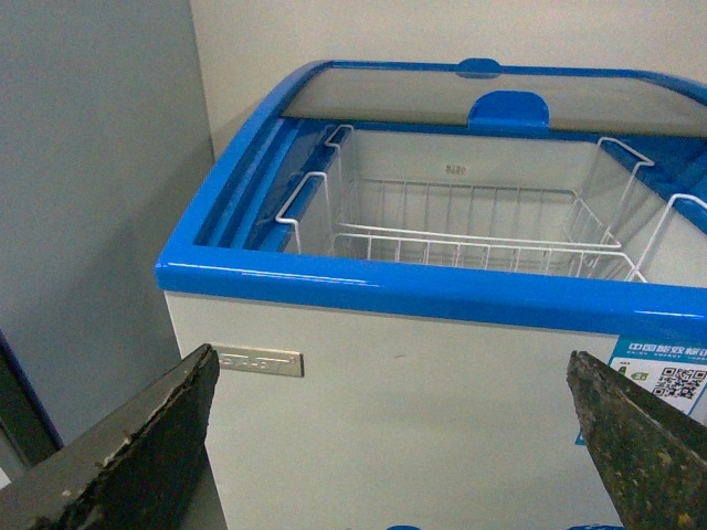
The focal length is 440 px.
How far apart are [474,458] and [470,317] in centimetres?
13.9

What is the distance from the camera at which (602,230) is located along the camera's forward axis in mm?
641

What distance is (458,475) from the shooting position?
1.177 feet

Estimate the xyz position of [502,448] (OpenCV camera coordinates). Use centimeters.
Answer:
(11.4, 13.6, 33.6)

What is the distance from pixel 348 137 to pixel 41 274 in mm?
437

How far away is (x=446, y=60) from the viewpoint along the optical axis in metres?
0.736

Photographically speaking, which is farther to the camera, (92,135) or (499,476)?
(92,135)

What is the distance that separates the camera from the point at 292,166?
480 mm

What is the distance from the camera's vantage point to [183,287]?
30.0 centimetres

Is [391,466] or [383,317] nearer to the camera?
[383,317]

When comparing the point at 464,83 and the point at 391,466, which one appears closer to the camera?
the point at 391,466

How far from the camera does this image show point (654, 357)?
0.279m

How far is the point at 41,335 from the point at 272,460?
12.80 inches

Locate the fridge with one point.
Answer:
[442, 387]

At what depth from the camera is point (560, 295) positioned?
0.268m

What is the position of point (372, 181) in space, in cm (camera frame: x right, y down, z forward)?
(3.6, -16.2, 79.9)

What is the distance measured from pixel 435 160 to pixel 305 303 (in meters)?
0.550

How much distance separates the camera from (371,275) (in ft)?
0.916
